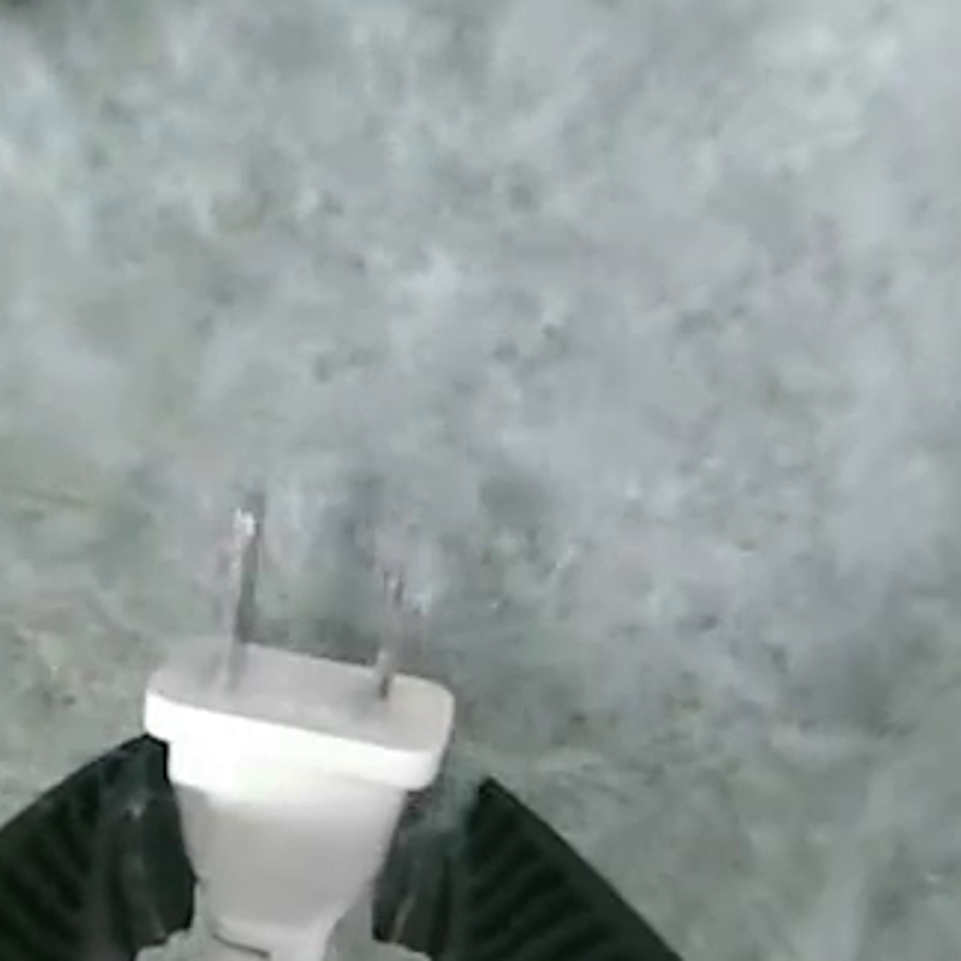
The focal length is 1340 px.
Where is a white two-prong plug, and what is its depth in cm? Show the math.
Location: (299, 757)
Edge pixels: (167, 755), (381, 859)
Span in the image = √((381 − 167)² + (859 − 755)²) = 238 px
True span ≈ 2.0 cm
Depth = focal length × true span / span in the image = 1340 × 2.0 / 238 = 11.3 cm
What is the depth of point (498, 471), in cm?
11.9
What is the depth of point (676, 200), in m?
0.107
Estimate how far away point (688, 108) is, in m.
0.104
